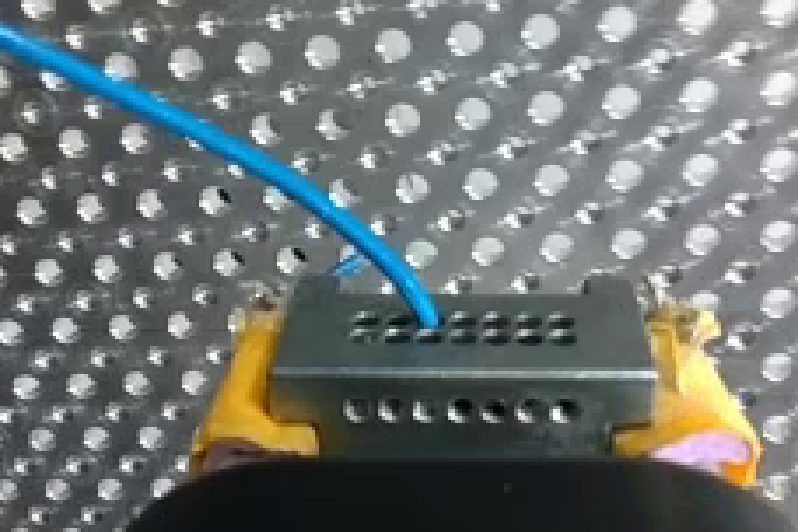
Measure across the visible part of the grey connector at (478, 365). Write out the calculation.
Real size ≈ 4.4 cm
Edges: (271, 365), (652, 365)
Size in pixels = 652 - 271 = 381 px
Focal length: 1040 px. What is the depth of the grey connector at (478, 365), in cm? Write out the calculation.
Distance = focal length * real size / size in pixels = 1040 * 4.4 / 381 = 12.0 cm
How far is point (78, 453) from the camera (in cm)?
36.2
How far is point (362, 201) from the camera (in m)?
0.306
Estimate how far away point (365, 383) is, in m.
0.120
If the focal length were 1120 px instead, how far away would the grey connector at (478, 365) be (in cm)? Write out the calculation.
Distance = focal length * real size / size in pixels = 1120 * 4.4 / 381 = 12.9 cm
